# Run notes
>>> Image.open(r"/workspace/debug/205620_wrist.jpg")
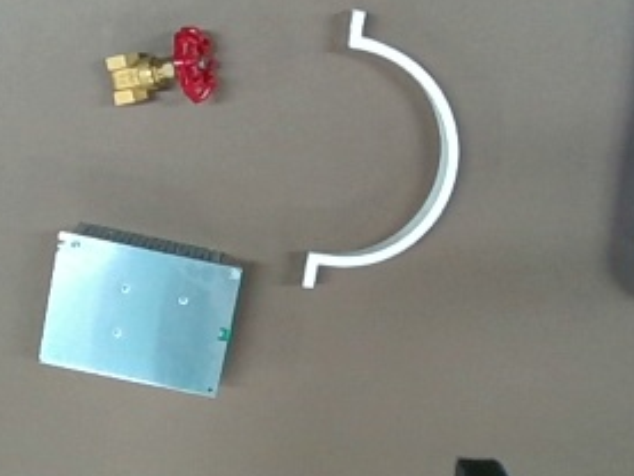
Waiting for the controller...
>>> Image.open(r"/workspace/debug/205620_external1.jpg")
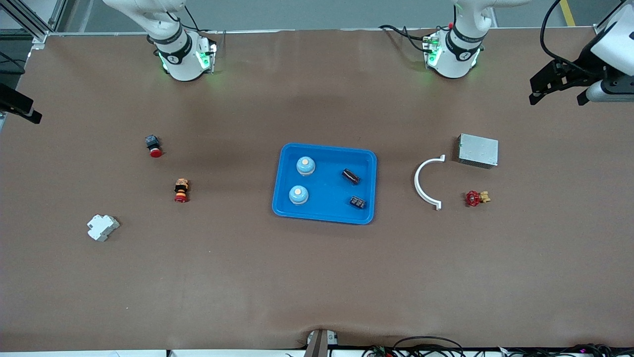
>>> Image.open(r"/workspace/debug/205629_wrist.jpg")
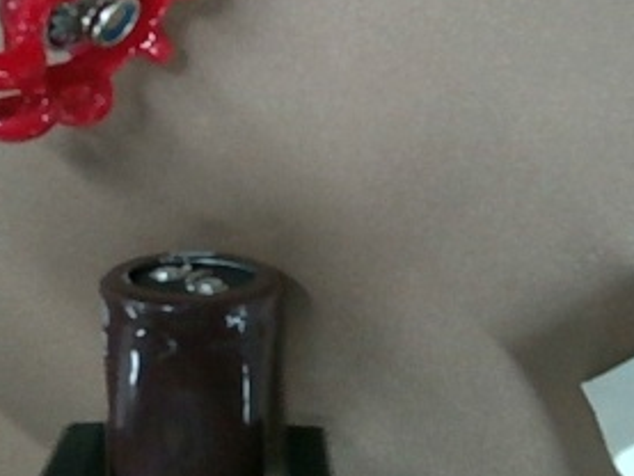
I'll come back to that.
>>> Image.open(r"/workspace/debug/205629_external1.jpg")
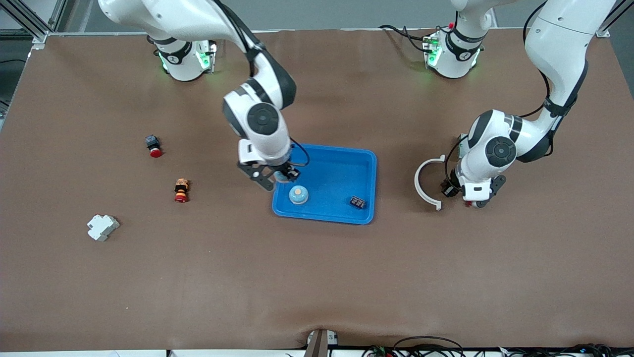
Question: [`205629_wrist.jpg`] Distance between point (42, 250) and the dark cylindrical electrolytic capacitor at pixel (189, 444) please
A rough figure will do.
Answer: 0.05m

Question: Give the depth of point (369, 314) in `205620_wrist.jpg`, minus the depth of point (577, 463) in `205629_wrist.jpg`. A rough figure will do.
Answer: 0.50m

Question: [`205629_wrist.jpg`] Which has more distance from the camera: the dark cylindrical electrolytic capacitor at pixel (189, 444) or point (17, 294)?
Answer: point (17, 294)

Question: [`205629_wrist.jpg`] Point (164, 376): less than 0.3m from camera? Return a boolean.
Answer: true

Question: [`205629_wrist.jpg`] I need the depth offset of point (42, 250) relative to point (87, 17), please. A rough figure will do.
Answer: 0.04m

